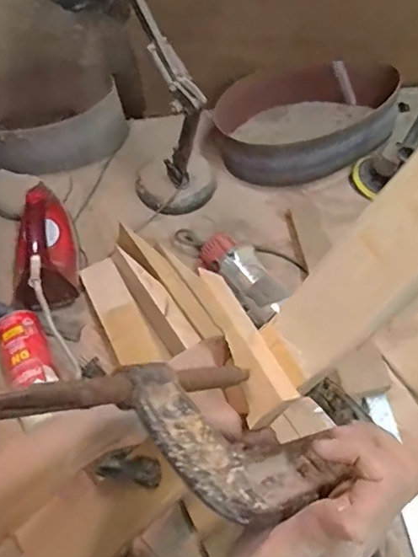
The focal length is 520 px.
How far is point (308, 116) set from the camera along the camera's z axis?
1.002 meters

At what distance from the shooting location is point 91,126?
3.137 feet

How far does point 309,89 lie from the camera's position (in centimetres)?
100.0

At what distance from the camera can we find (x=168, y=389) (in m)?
0.315

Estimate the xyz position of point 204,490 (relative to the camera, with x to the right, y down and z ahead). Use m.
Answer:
(-0.002, 0.109, 0.270)

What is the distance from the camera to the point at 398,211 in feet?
1.096

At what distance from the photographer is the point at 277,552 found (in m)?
0.277

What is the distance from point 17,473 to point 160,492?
0.461ft

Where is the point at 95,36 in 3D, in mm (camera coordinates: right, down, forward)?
(-208, -446, 951)

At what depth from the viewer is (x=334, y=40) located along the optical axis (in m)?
0.911

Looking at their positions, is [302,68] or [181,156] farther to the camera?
[302,68]

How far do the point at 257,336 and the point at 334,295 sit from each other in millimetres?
78

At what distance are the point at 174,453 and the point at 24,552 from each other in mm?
451

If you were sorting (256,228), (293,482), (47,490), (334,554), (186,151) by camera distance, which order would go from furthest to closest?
(256,228) → (186,151) → (47,490) → (293,482) → (334,554)

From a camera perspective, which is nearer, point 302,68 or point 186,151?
point 186,151

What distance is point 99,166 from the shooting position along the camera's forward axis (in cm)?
101.2

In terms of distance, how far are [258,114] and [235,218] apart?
0.771 feet

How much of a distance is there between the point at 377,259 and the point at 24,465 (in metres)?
0.302

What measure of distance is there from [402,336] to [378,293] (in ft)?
1.574

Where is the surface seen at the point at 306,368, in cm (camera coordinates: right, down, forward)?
(7.6, 7.0, 40.2)

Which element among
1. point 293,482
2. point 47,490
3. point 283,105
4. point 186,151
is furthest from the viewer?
point 283,105

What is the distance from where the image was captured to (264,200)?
3.008ft

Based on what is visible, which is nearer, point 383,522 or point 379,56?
point 383,522
